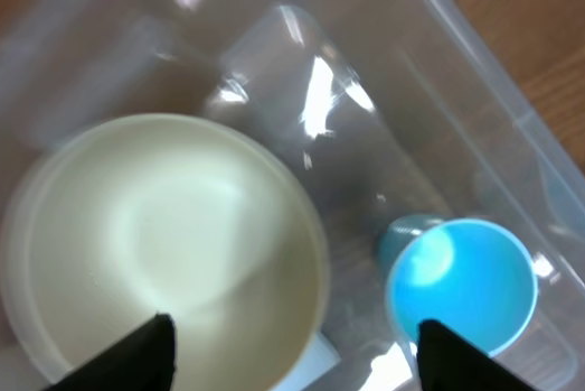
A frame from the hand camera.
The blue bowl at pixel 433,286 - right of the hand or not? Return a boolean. true
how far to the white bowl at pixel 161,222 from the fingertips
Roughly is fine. 178 millimeters
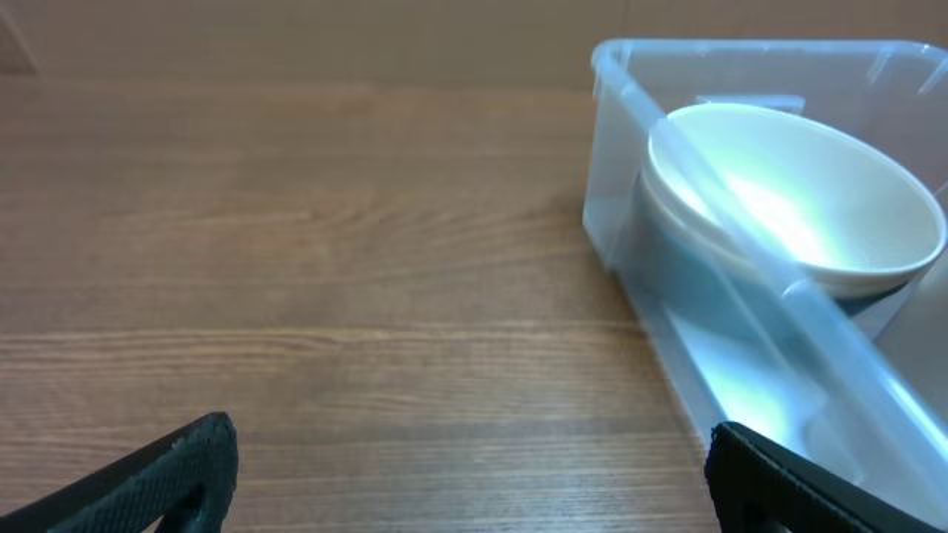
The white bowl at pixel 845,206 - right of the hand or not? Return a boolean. true
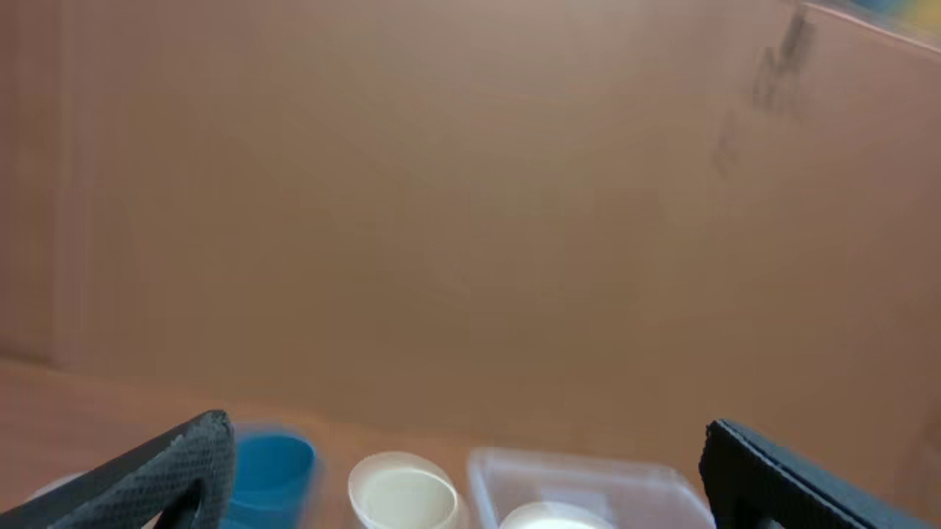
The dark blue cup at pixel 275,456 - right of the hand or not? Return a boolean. false
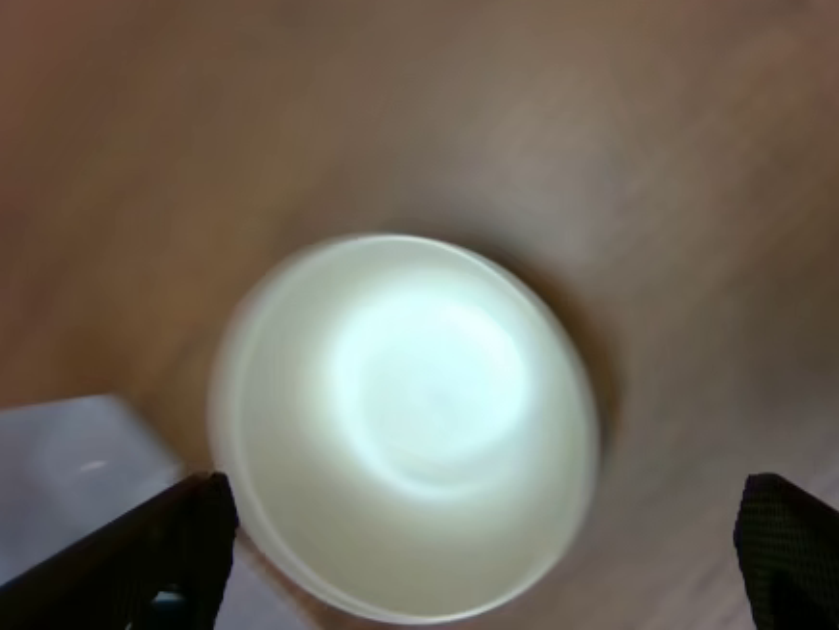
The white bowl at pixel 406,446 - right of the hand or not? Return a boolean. false
